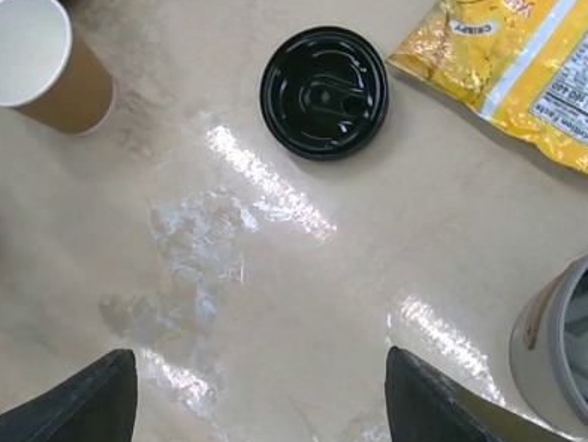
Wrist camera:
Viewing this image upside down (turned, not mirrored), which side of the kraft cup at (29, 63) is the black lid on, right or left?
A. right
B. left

B

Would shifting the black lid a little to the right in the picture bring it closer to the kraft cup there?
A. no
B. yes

A

